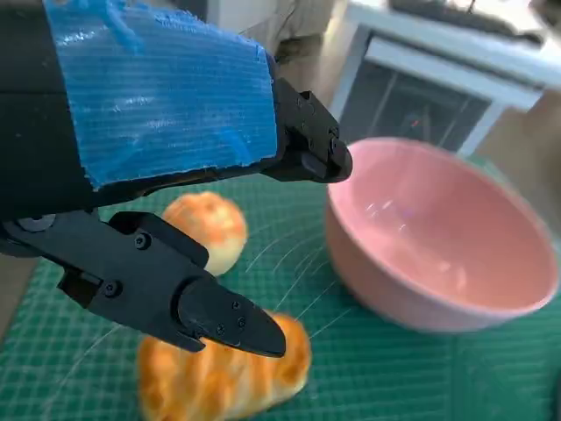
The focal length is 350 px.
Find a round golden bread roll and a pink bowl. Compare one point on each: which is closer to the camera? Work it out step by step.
Round golden bread roll: at (207, 217), depth ≈ 28.6 cm
Pink bowl: at (436, 249), depth ≈ 36.3 cm
Depths: 28.6 < 36.3
Closer: round golden bread roll
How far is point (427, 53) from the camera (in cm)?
104.3
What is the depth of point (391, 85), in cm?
134.7
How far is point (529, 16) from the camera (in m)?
1.36
